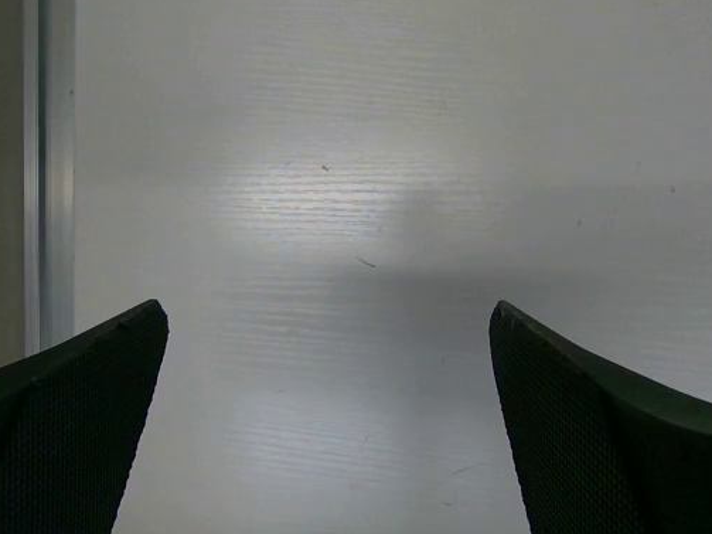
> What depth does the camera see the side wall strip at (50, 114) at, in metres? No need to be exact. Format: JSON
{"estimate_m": 0.32}
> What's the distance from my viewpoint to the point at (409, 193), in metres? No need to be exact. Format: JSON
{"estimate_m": 0.30}
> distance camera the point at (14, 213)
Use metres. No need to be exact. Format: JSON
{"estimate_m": 0.33}
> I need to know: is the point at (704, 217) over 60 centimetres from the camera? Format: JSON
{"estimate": false}
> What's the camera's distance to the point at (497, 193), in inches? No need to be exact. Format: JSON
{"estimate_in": 12}
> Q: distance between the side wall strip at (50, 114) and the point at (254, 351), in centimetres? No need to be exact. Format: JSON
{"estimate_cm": 18}
